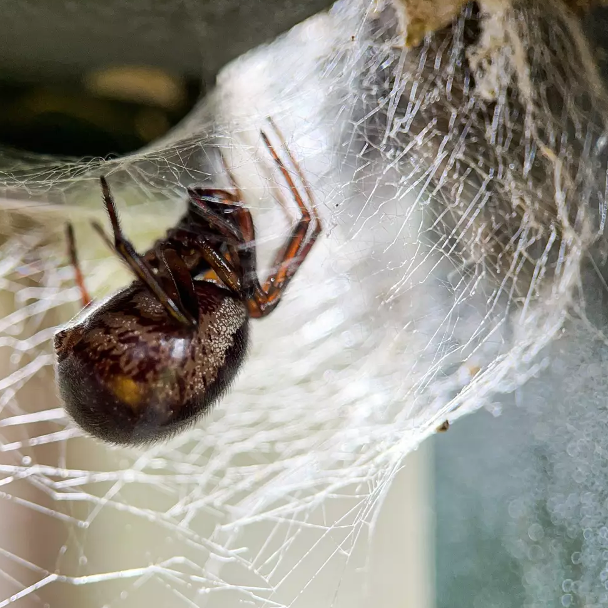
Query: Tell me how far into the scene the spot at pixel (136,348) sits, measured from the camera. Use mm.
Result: 44
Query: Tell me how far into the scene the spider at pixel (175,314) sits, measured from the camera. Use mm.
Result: 45
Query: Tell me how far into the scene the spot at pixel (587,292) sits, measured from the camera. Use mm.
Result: 48
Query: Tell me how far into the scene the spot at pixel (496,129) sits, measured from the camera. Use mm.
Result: 48
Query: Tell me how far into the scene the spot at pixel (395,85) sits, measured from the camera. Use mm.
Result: 48
